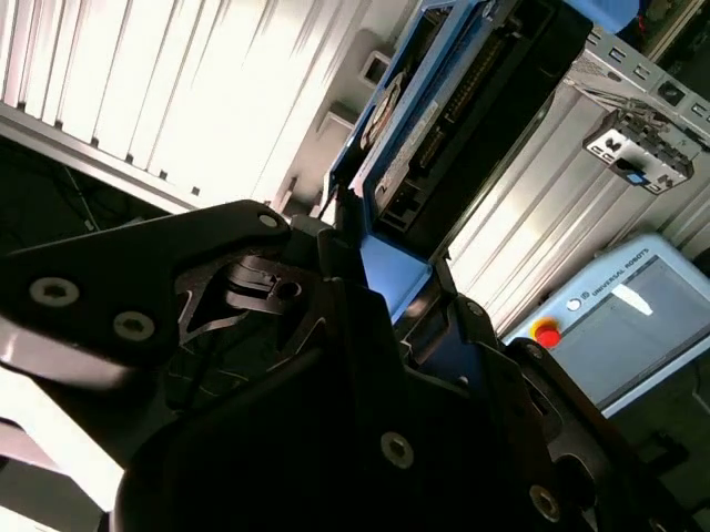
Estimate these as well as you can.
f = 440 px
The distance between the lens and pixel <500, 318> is 60 centimetres.
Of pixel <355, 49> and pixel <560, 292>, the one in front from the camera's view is pixel <355, 49>.
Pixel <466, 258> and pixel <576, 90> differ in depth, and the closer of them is pixel <576, 90>.
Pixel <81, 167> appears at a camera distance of 50 centimetres.
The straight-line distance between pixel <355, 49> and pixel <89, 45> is 27 centimetres.
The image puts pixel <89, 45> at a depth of 44 centimetres.
